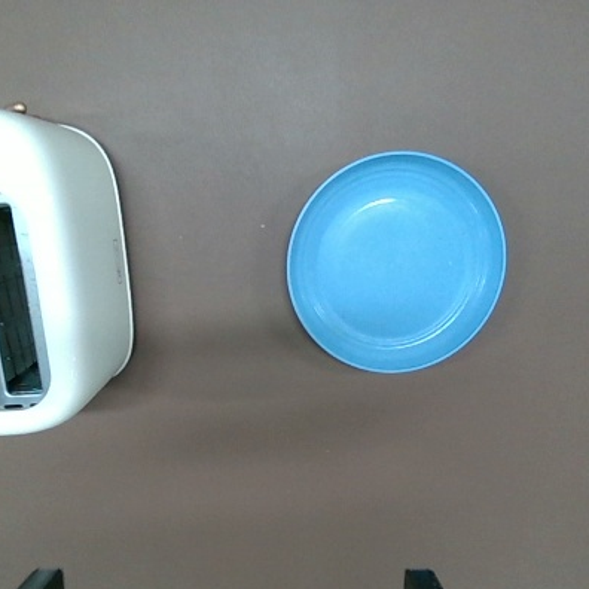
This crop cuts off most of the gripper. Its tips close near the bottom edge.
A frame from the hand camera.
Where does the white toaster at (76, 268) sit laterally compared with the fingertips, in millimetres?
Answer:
125 millimetres to the left, more or less.
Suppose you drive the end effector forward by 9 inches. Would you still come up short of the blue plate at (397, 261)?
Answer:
Yes
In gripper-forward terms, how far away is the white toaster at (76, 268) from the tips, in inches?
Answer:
Something like 9 inches.
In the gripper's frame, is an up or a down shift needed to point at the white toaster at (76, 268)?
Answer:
Shift up.
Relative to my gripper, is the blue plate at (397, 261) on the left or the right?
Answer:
Confirmed: right.
